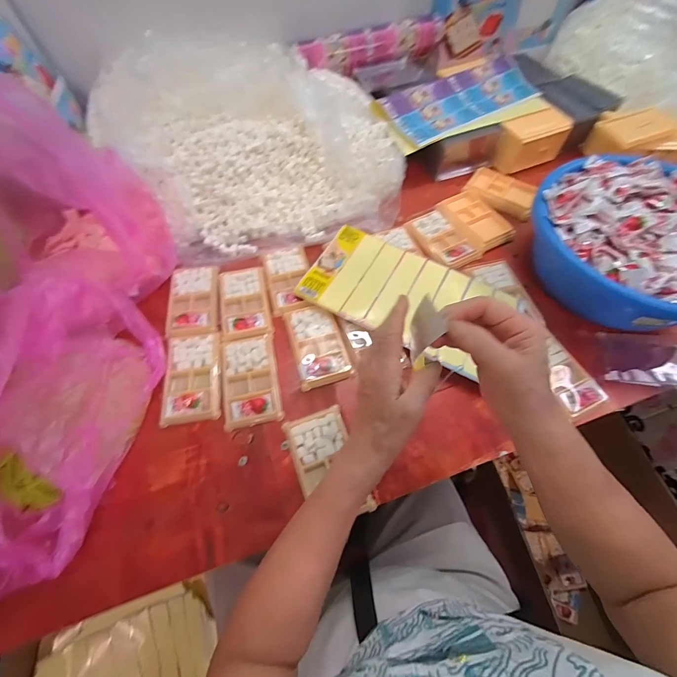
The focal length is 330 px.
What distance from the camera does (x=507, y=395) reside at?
0.871ft

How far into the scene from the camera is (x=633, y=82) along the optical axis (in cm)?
74.7

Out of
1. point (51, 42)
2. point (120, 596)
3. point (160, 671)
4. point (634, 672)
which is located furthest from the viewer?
point (160, 671)

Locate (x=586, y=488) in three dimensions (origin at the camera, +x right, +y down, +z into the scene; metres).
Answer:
(0.204, 0.123, 0.272)

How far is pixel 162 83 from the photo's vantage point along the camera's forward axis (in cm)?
63.8

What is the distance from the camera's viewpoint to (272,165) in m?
0.669

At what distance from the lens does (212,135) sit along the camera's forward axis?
2.143 ft

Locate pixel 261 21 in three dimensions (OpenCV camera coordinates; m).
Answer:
(-0.175, -0.718, 0.751)

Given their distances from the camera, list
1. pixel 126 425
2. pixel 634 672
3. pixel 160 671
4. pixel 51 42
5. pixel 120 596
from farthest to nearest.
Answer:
pixel 160 671
pixel 51 42
pixel 126 425
pixel 120 596
pixel 634 672

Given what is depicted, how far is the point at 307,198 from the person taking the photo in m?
0.657

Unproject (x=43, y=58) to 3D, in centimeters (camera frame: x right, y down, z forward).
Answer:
(-56.6, -53.6, 63.5)

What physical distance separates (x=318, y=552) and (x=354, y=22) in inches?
41.86

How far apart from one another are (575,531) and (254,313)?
0.478 m

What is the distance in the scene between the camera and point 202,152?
643mm

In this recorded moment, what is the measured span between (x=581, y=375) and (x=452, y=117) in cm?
56.3

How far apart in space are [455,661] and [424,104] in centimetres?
86.2

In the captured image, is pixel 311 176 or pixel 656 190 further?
pixel 311 176

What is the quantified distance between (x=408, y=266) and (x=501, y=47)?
27.76 inches

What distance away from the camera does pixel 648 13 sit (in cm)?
75.6

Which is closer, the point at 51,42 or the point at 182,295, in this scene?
the point at 182,295

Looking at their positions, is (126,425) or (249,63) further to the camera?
(249,63)

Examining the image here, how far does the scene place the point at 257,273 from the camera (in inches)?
22.93

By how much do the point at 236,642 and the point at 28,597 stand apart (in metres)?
0.261
